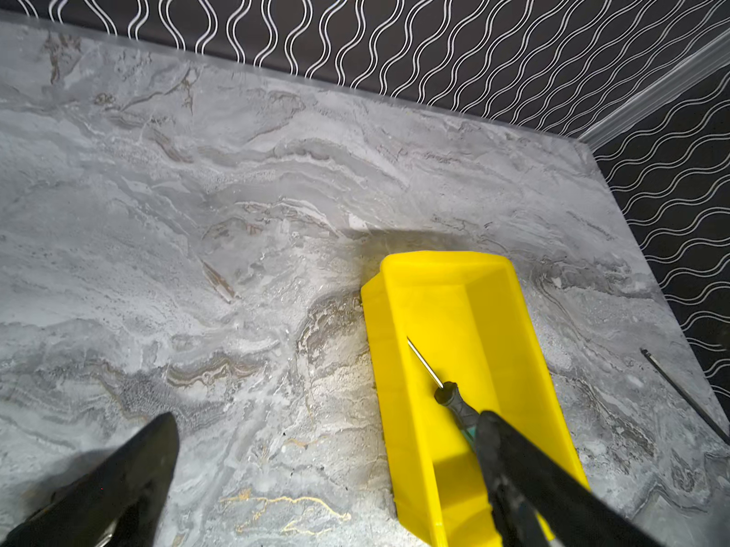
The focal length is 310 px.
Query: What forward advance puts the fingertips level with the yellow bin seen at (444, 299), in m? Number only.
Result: 0.275
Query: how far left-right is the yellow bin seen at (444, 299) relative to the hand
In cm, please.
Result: right 15.4
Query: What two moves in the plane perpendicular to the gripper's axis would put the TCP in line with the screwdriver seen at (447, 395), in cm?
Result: right 12.9 / down 18.3
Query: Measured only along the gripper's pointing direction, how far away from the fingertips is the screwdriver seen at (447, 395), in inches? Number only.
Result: 6.7
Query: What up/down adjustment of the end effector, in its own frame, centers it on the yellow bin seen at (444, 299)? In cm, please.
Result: down 13.7
